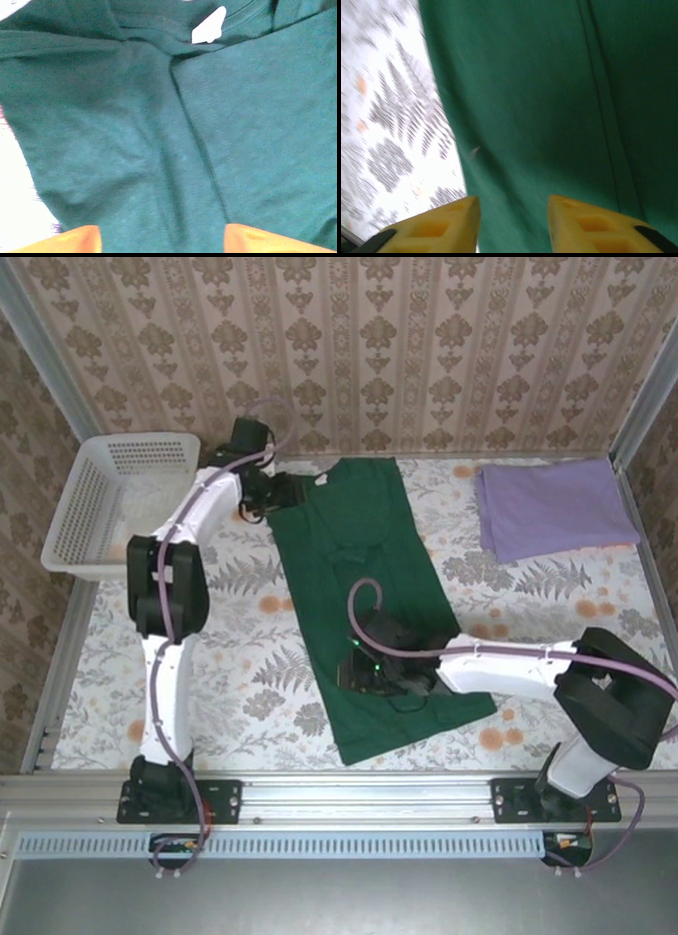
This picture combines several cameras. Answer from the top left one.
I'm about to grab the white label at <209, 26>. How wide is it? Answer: 1.7 cm
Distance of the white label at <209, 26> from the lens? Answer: 18.3 cm
